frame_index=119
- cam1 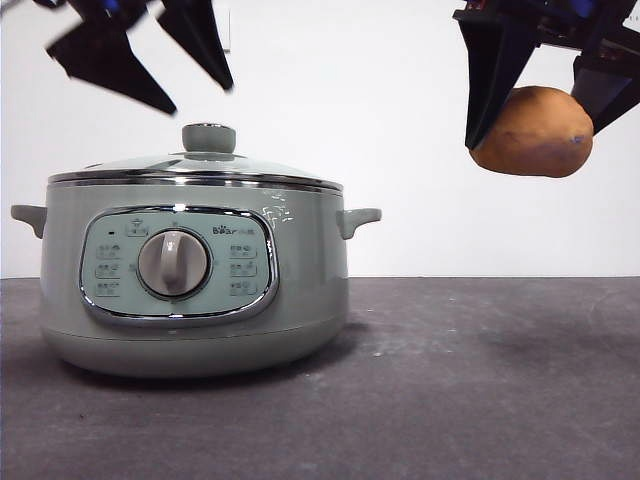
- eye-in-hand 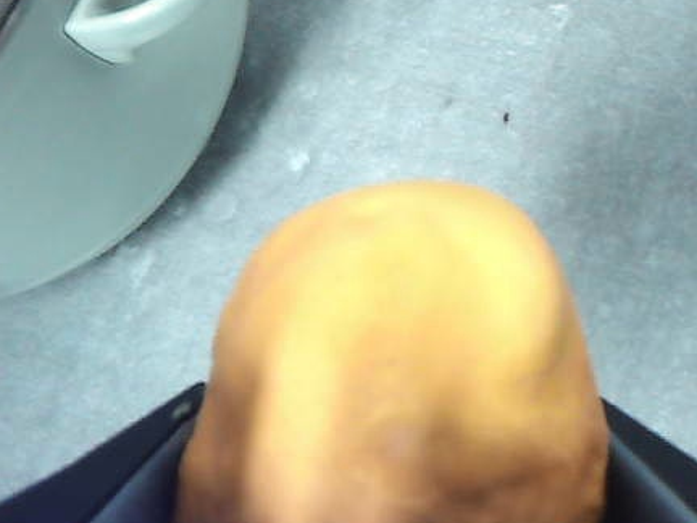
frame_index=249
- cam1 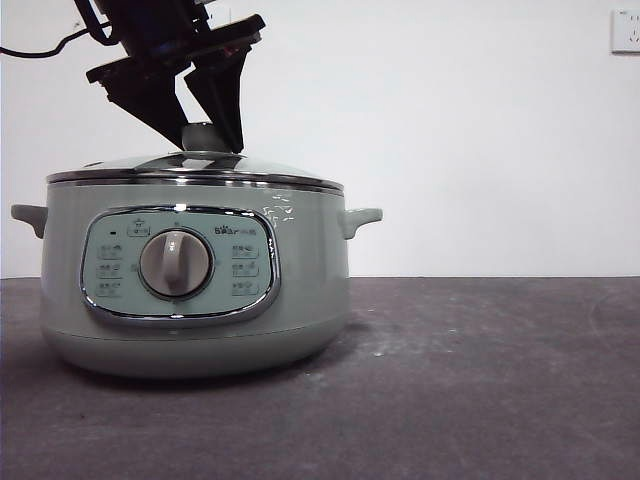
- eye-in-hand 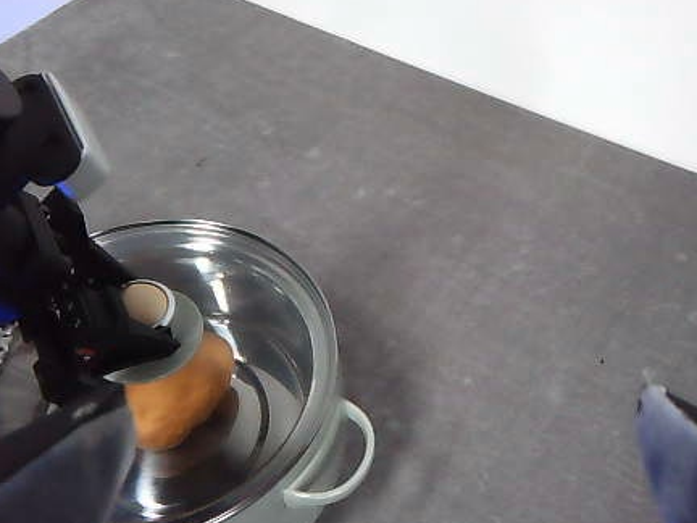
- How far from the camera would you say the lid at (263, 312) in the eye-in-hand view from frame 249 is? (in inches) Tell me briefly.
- 21.3 inches, roughly.
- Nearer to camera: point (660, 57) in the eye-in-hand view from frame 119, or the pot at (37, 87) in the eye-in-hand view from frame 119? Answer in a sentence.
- The pot at (37, 87) in the eye-in-hand view from frame 119 is nearer the lens.
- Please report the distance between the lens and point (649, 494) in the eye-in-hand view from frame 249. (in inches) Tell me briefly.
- Approximately 22.0 inches.
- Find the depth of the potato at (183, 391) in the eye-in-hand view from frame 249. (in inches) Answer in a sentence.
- The depth is 19.9 inches.
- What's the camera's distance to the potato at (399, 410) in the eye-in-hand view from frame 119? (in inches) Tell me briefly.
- 3.2 inches.
